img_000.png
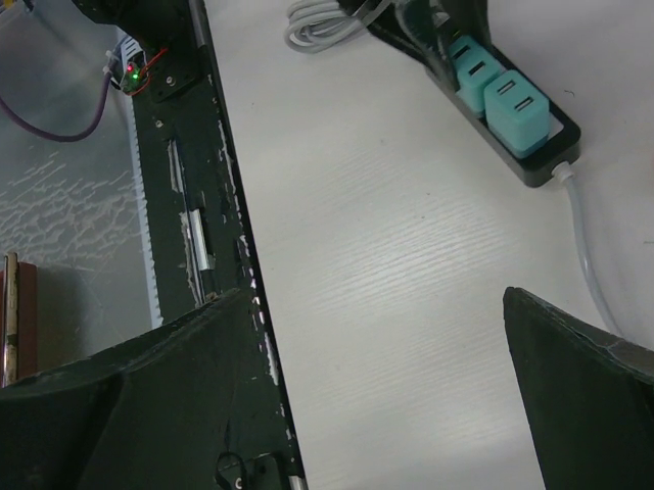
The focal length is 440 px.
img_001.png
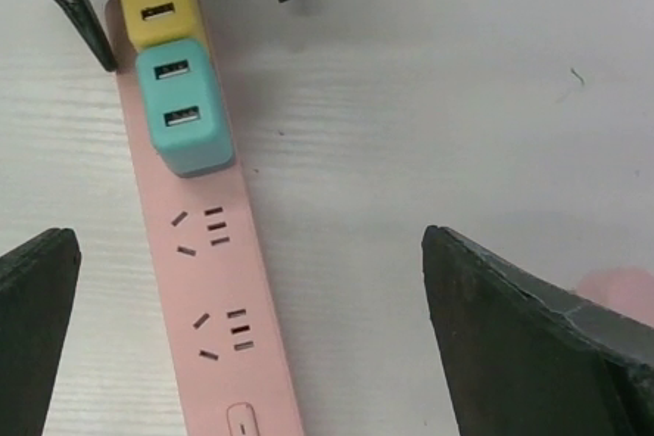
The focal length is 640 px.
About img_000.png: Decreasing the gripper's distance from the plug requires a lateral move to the right.
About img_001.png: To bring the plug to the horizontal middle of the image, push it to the right.
